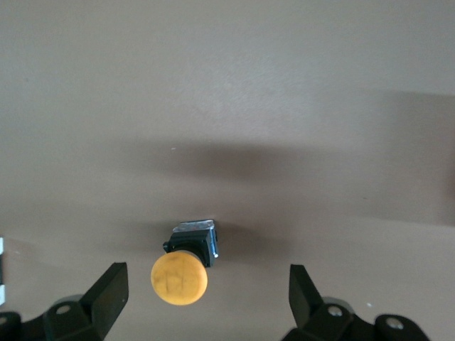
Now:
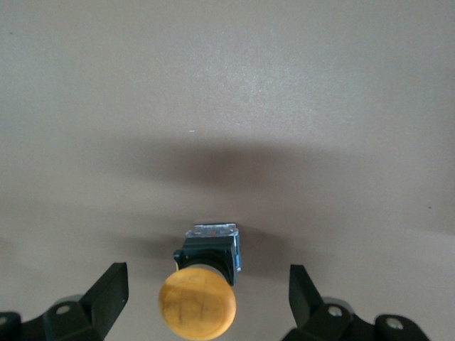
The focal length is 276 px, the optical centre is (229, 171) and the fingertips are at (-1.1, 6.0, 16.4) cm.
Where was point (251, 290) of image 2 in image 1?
[229, 273]
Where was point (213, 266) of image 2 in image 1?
[191, 251]
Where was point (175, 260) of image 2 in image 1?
[164, 249]
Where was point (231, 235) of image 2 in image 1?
[207, 228]
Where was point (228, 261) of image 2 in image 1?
[204, 248]
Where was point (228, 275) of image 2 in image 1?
[204, 259]
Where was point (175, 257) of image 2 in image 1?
[164, 247]
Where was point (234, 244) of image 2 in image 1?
[210, 235]
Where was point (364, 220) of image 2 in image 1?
[315, 211]
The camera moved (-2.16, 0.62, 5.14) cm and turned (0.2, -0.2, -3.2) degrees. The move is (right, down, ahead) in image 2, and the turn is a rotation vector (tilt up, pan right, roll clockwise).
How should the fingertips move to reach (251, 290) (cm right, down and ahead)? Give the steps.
In image 1: (229, 273)
Lens distortion: small
With the camera's turn undone = (229, 273) rotated by (-0.2, 0.2, 3.2) degrees = (224, 274)
Shift in x = 224 - 251 = -27 px
Pixels from centre = 224 - 229 = -5 px
Depth = (focal length * move right - pixels from centre * move ahead) / shift = (276 * (-2.16) - (-5) * 5.14) / (-27) = (-596.16 - (-25.7)) / (-27) = -570.46 / (-27) = 21.1 cm
Right of the camera = (x - centre x) * depth / focal length = (251 - 229) * 21.1 / 276 = 1.7 cm
Down from the camera = (y - centre y) * depth / focal length = (290 - 171) * 21.1 / 276 = 9.1 cm
From the fingertips = (right, down, depth) - fingertips = (1.7, 9.1, 21.1) - (-1.1, 6.0, 16.4) = (2.8, 3.1, 4.7) cm
Between the fingers? no
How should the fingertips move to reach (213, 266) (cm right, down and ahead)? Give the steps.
In image 1: (191, 251)
Lens distortion: small
With the camera's turn undone = (191, 251) rotated by (-0.2, 0.2, 3.2) degrees = (188, 250)
Shift in x = 188 - 213 = -25 px
Pixels from centre = 188 - 229 = -41 px
Depth = (focal length * move right - pixels from centre * move ahead) / shift = (276 * (-2.16) - (-41) * 5.14) / (-25) = (-596.16 - (-210.74)) / (-25) = -385.42 / (-25) = 15.4 cm
Right of the camera = (x - centre x) * depth / focal length = (213 - 229) * 15.4 / 276 = -0.9 cm
Down from the camera = (y - centre y) * depth / focal length = (266 - 171) * 15.4 / 276 = 5.3 cm
From the fingertips = (right, down, depth) - fingertips = (-0.9, 5.3, 15.4) - (-1.1, 6.0, 16.4) = (0.2, -0.7, -1.0) cm
Between the fingers? yes
